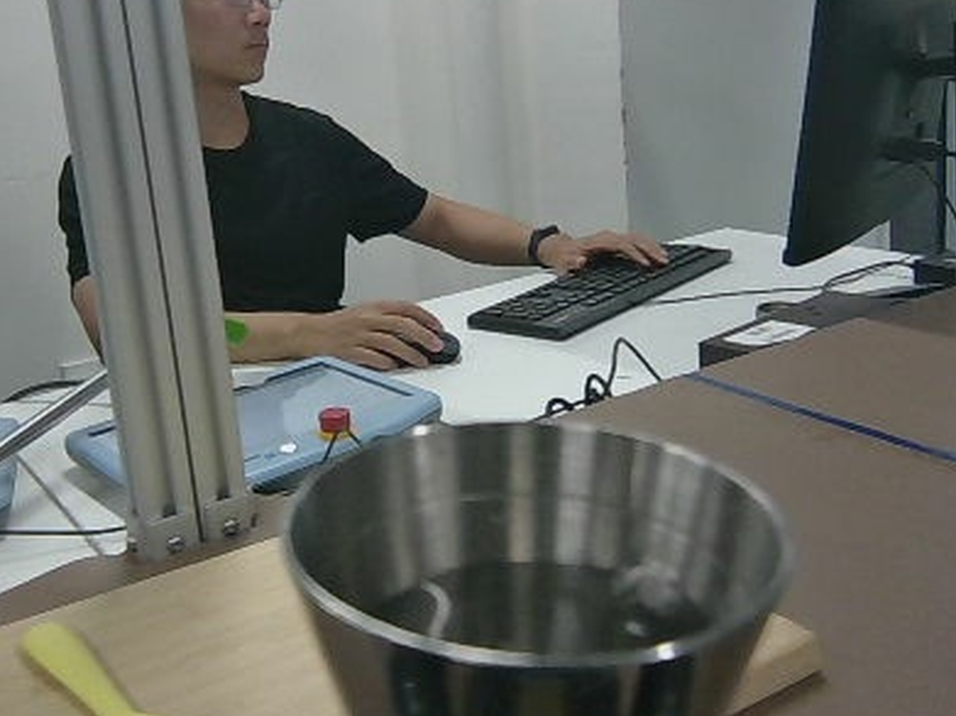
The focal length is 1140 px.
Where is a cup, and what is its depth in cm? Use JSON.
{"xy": [536, 602], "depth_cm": 17.0}
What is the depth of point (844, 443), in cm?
71.4
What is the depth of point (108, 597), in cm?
55.5
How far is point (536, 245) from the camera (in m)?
1.70
